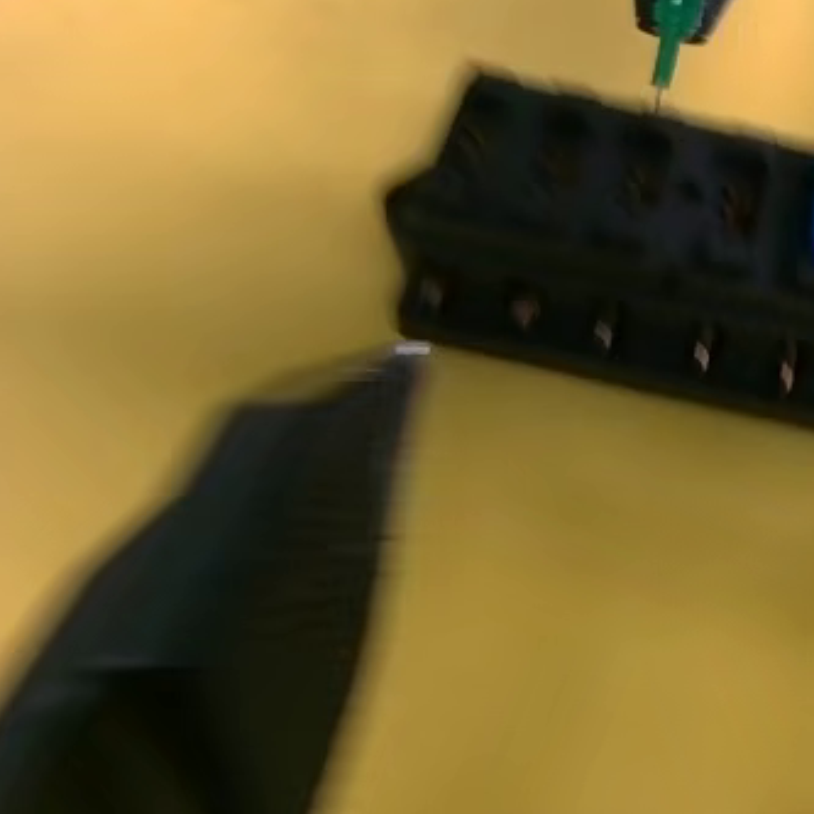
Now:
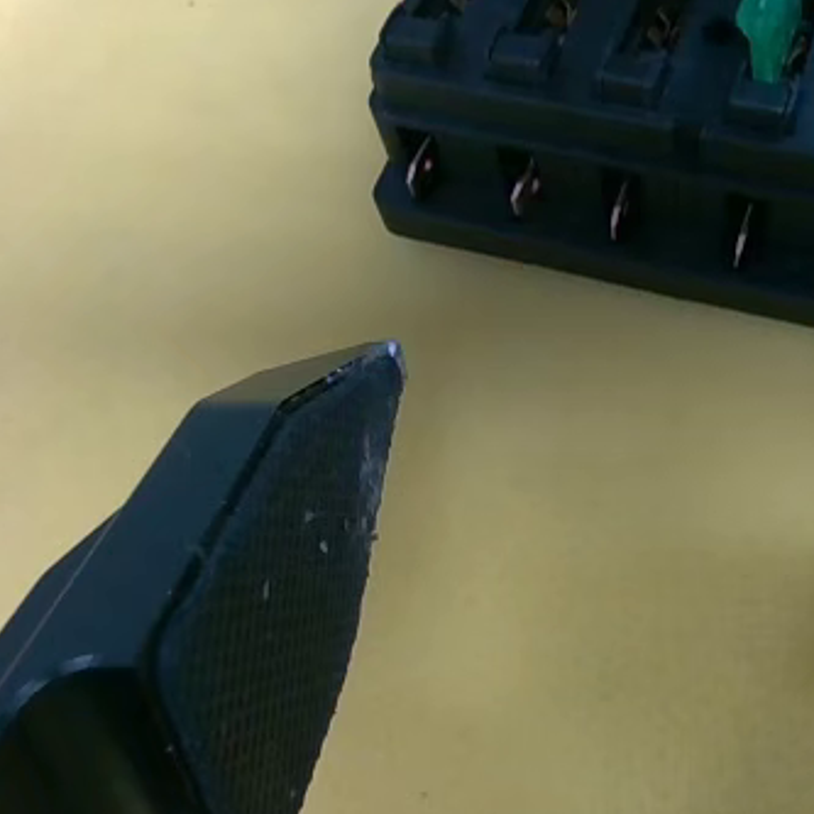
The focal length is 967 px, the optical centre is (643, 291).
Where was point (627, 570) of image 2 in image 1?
[602, 622]
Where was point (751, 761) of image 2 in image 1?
[694, 796]
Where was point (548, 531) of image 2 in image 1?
[537, 581]
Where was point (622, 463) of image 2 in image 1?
[604, 527]
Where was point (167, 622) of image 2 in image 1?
on the gripper
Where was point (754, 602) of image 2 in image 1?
[707, 660]
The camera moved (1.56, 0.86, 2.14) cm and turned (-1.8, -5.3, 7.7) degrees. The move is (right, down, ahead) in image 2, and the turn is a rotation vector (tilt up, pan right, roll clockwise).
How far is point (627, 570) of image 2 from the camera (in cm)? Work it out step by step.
Same point in image 1: (602, 622)
Lens distortion: small
With the camera's turn undone = (602, 622) rotated by (1.8, 5.3, -7.7) degrees = (734, 586)
Disparity in x = 734 − 627 = 107 px
Pixels from centre = 734 − 643 = 91 px
Depth = (focal length × move right − pixels from centre × move ahead) / disparity = (967 × 1.56 − 91 × 2.14) / 107 = (1508.52 − 194.74) / 107 = 1313.78 / 107 = 12.3 cm
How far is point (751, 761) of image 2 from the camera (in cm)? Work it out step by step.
Same point in image 1: (694, 796)
Lens distortion: small
With the camera's turn undone = (694, 796) rotated by (1.8, 5.3, -7.7) degrees = (848, 747)
Disparity in x = 848 − 751 = 97 px
Pixels from centre = 848 − 643 = 205 px
Depth = (focal length × move right − pixels from centre × move ahead) / disparity = (967 × 1.56 − 205 × 2.14) / 97 = (1508.52 − 438.7) / 97 = 1069.82 / 97 = 11.0 cm
